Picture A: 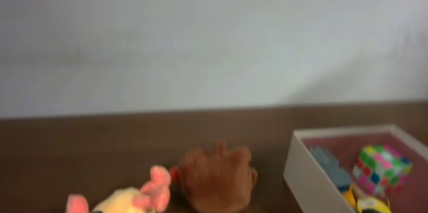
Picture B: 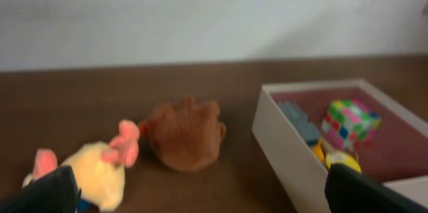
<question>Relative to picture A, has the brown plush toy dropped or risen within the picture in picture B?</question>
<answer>risen</answer>
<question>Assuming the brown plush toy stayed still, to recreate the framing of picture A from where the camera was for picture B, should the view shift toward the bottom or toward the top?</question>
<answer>toward the top</answer>
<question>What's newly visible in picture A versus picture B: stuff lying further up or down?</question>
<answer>up</answer>
